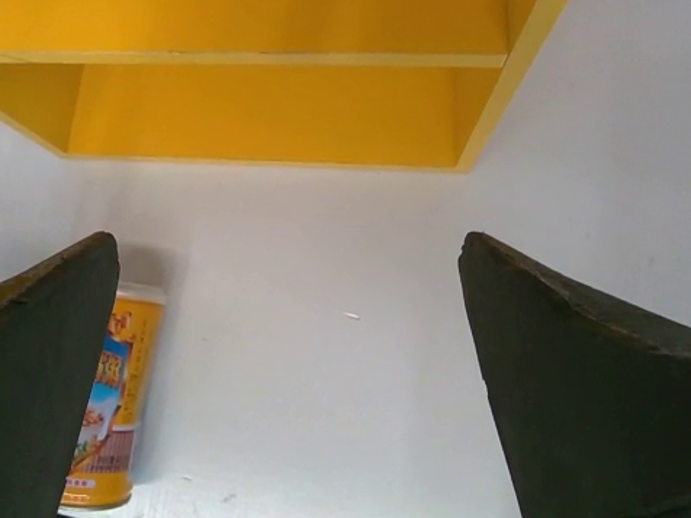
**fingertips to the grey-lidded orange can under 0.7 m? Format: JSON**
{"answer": true}

